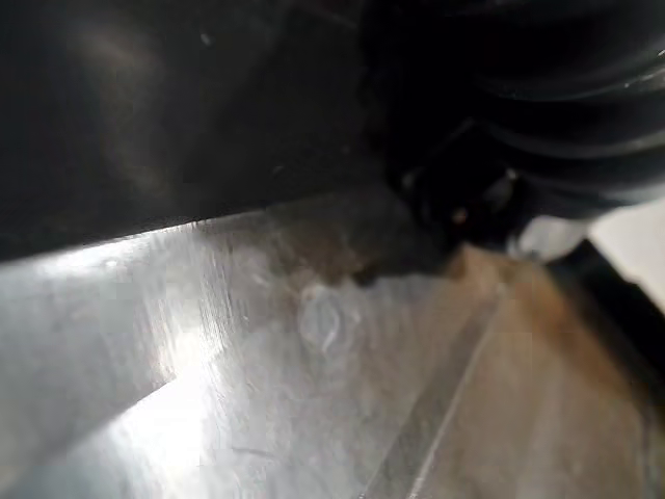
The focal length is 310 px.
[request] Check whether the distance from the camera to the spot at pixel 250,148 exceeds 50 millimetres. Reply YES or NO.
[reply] YES
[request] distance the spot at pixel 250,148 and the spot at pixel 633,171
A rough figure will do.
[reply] Roughly 111 millimetres
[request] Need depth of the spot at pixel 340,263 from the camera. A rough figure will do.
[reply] Roughly 140 millimetres
